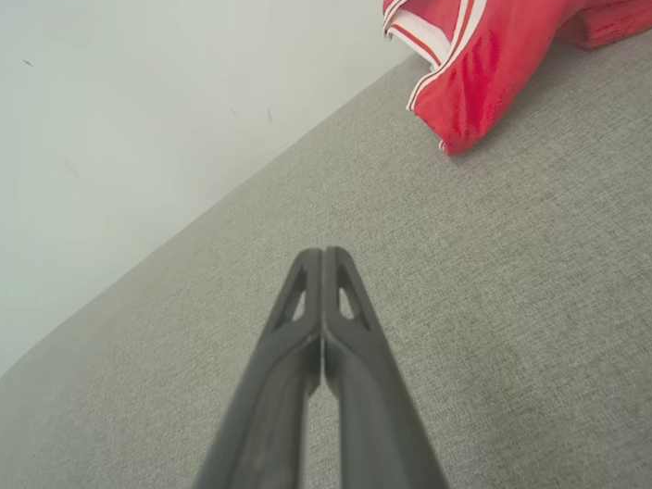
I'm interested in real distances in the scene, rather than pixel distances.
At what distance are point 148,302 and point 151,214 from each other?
332 millimetres

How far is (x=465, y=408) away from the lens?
164 millimetres

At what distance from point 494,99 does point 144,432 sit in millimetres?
276

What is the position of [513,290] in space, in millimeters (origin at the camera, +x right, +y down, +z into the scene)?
(76, 19, 182)

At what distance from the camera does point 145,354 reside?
1.114 ft

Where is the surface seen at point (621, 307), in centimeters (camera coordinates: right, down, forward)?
(10.2, 2.2, 15.2)

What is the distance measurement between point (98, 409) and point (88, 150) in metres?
0.440

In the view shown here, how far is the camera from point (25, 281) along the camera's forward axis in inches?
29.76

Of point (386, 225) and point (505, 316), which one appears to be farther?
point (386, 225)

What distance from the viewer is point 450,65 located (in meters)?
0.248

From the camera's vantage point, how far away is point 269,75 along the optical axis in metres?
0.603

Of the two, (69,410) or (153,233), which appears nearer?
(69,410)

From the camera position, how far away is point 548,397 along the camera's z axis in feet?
0.490

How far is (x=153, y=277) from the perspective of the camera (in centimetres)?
44.9

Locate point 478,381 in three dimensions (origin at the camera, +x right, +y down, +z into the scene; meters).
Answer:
(0.057, 0.051, 0.168)

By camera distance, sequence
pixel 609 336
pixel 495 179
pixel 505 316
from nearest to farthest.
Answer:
1. pixel 609 336
2. pixel 505 316
3. pixel 495 179

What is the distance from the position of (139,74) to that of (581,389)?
61.9 cm

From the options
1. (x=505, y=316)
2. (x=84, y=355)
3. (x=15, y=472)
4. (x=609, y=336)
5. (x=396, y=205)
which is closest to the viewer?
(x=609, y=336)

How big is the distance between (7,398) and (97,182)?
320 millimetres

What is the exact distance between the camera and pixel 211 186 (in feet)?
2.235

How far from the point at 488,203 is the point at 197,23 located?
1.614ft

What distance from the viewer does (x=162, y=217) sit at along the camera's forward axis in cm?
70.5

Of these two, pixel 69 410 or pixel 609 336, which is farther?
pixel 69 410
